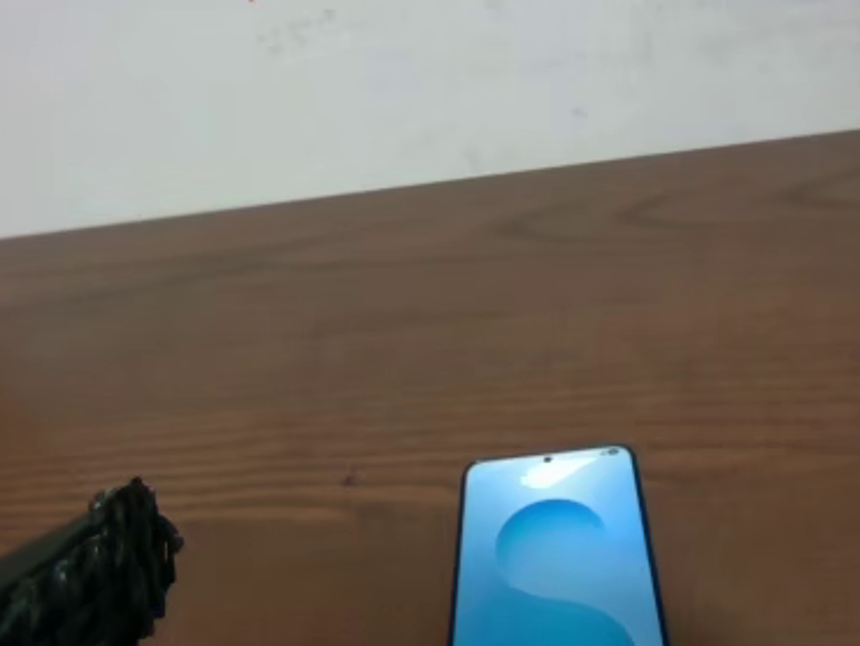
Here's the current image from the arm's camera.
- the phone lateral side relative to the gripper: right
- forward gap from the gripper tips along the tool axis to the phone (millimeters): 117
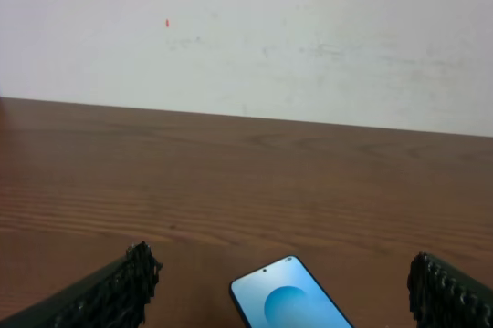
- forward gap from the gripper tips along the tool axis to the phone (millimeters): 108
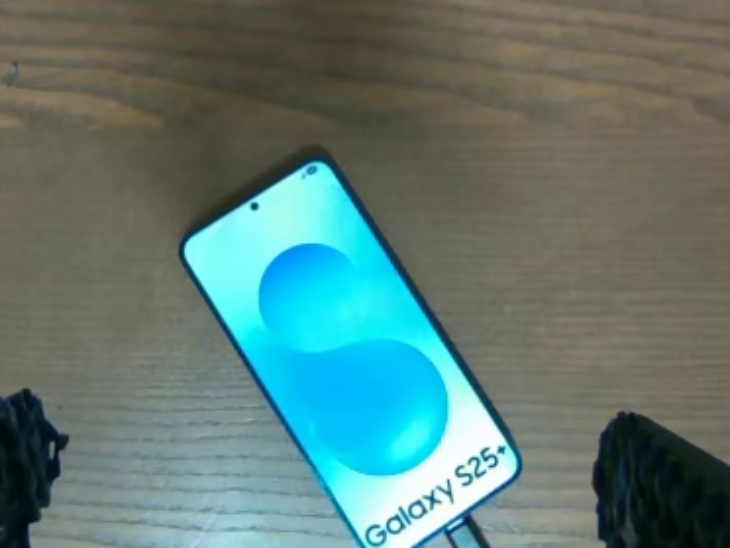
- forward gap from the gripper tips along the tool axis to the phone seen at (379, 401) (millimeters): 130
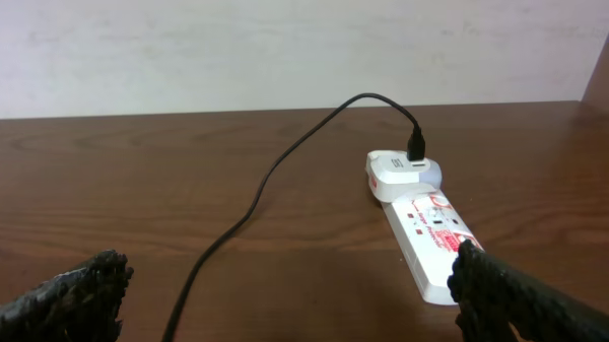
- forward gap from the gripper tips along the tool axis to the black plug (millimeters): 242
